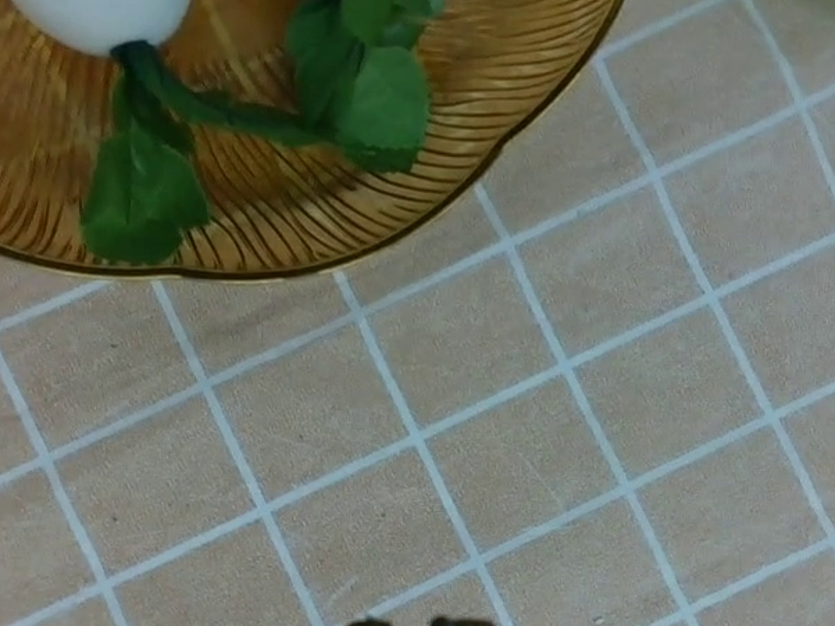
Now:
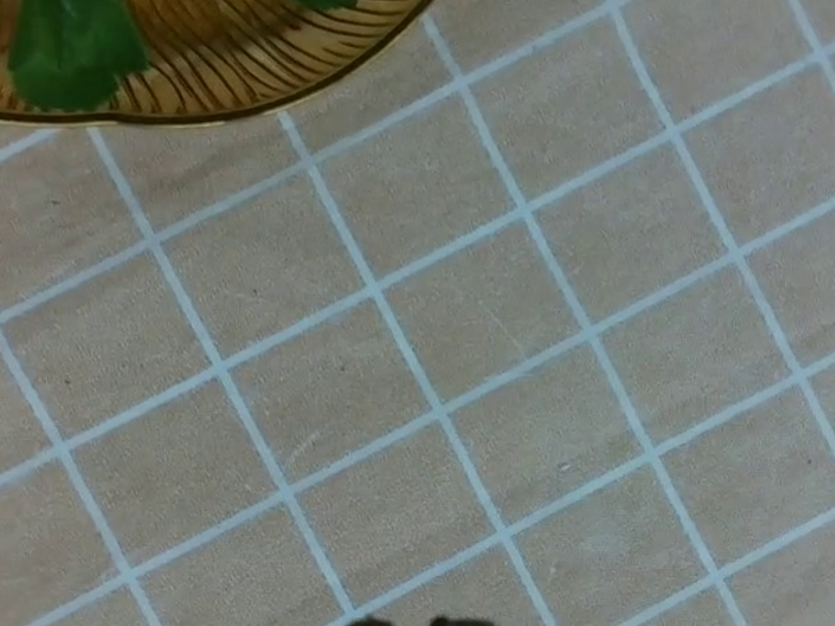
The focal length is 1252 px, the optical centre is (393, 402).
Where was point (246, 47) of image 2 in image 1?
[304, 206]
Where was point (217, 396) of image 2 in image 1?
[259, 537]
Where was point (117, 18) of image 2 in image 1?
[183, 175]
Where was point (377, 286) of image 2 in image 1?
[419, 435]
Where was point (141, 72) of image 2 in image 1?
[203, 227]
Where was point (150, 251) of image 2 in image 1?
[202, 395]
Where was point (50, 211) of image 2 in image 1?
[108, 354]
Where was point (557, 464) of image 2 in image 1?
[592, 618]
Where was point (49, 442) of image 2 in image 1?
[93, 578]
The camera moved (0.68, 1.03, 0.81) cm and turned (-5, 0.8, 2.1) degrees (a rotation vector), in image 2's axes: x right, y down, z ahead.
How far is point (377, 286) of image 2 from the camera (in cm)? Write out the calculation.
Match in image 1: (419, 435)
Lens distortion: small
Corrected for the turn = (419, 435) rotated by (5, -0.8, -2.1) degrees = (401, 325)
Parallax in y = 325 - 286 = 39 px
Pixels from centre = 325 - 402 = -77 px
Depth = (focal length × move down - pixels from centre × move ahead) / parallax = (1252 × 1.03 - (-77) × 0.81) / 39 = (1289.56 - (-62.37)) / 39 = 1351.93 / 39 = 34.7 cm
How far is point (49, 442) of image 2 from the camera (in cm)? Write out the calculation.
Match in image 1: (93, 578)
Lens distortion: small
Corrected for the turn = (93, 578) rotated by (5, -0.8, -2.1) degrees = (82, 479)
Parallax in y = 479 - 442 = 37 px
Pixels from centre = 479 - 402 = 77 px
Depth = (focal length × move down - pixels from centre × move ahead) / parallax = (1252 × 1.03 - 77 × 0.81) / 37 = (1289.56 - 62.37) / 37 = 1227.19 / 37 = 33.2 cm
